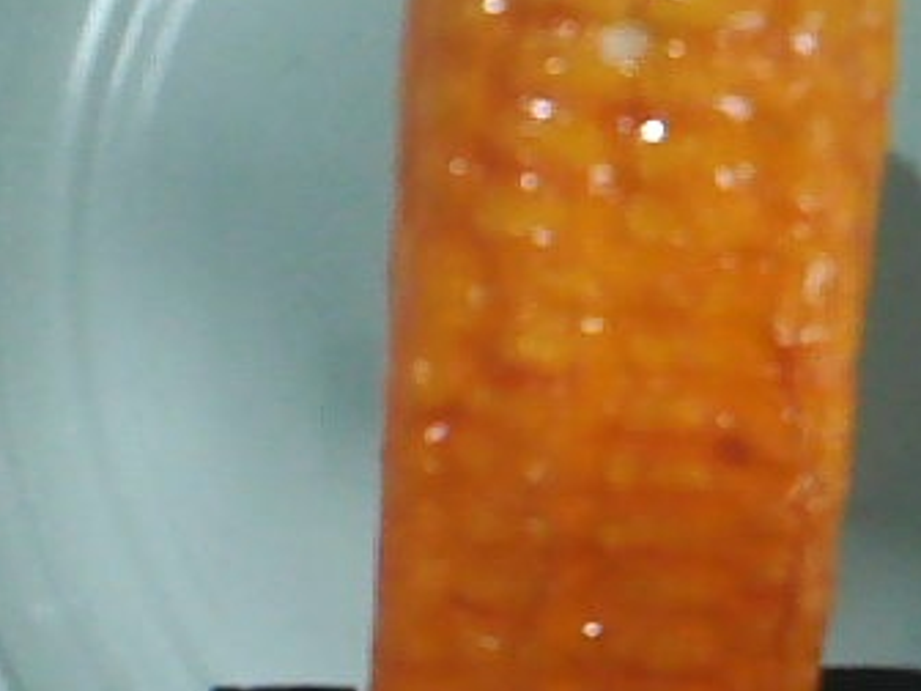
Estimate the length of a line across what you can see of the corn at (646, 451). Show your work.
Real span ≈ 3.2 cm
Endpoints: (387, 436), (847, 463)
Span in the image = √((847 − 387)² + (463 − 436)²) = 461 px
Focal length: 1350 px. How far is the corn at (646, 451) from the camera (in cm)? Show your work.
Distance from the camera = focal length × real span / span in the image = 1350 × 3.2 / 461 = 9.4 cm
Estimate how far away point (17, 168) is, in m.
0.183
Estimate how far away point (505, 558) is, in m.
0.091
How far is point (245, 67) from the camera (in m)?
0.179
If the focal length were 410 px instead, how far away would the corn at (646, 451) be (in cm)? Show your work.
Distance from the camera = focal length × real span / span in the image = 410 × 3.2 / 461 = 2.8 cm
